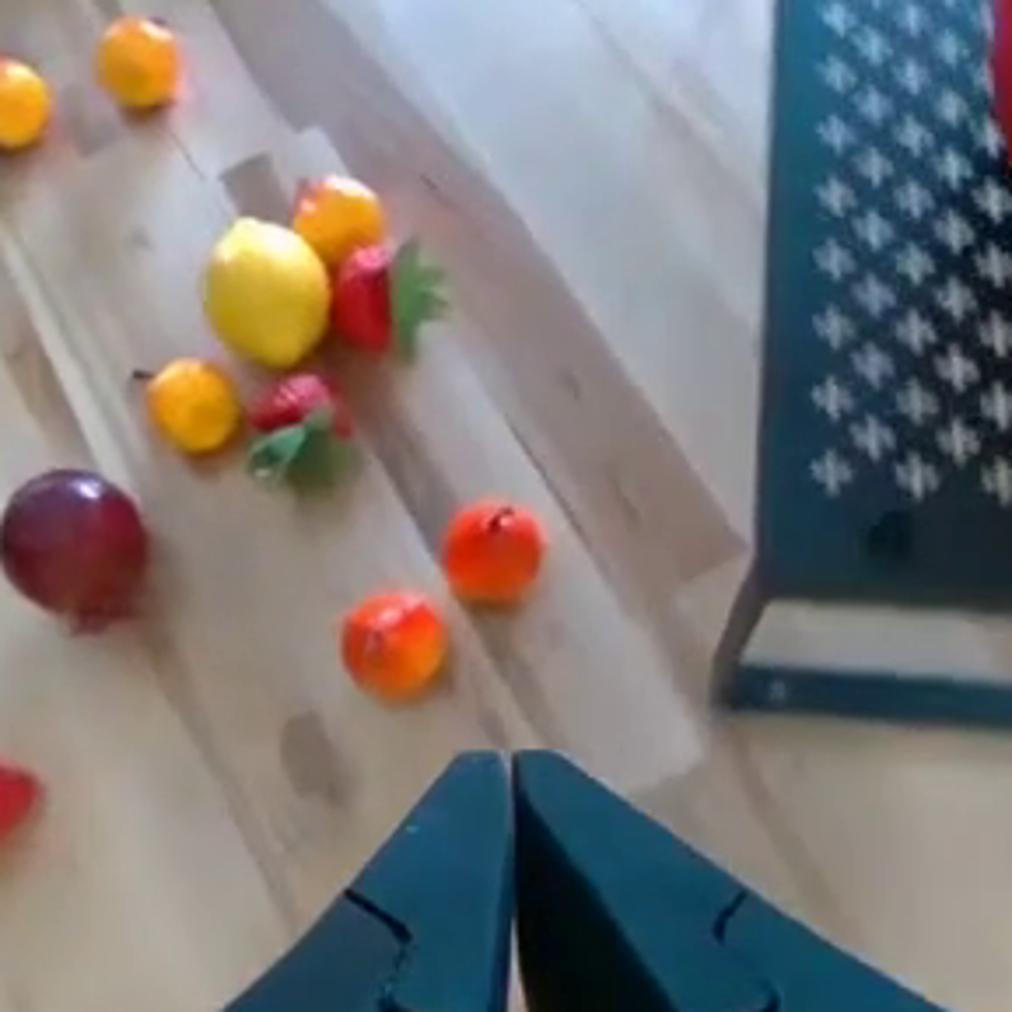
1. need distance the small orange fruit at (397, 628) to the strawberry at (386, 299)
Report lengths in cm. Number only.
11
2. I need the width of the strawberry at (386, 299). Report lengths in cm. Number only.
4
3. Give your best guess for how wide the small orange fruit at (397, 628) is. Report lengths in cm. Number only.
3
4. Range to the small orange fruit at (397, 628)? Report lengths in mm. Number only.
343
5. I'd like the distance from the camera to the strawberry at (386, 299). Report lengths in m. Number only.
0.38
